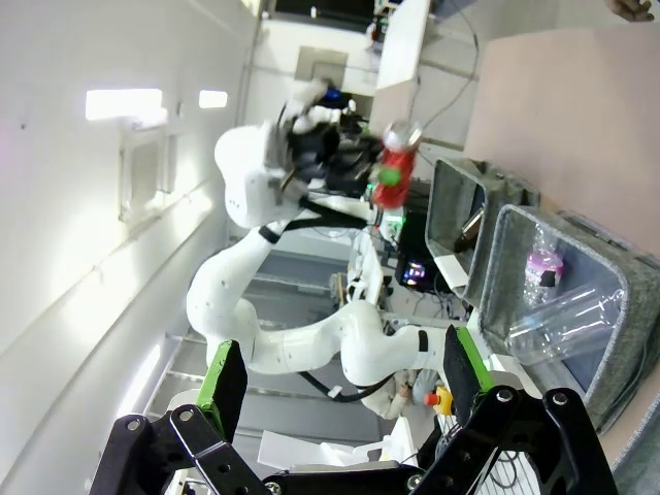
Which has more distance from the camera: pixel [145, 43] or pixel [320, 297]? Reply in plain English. Of pixel [320, 297] and pixel [145, 43], the one with the larger depth is pixel [320, 297].
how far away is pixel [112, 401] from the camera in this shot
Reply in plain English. The range from the camera to pixel [112, 401] is 2.5 meters.
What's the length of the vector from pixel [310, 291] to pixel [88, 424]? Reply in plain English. As the crow flies, pixel [310, 291] to pixel [88, 424] is 3.7 meters.
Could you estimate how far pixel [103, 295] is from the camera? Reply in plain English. The camera's distance to pixel [103, 295] comes out to 2.3 meters.
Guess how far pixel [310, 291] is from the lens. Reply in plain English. From the viewpoint of this photo, pixel [310, 291] is 5.4 meters away.
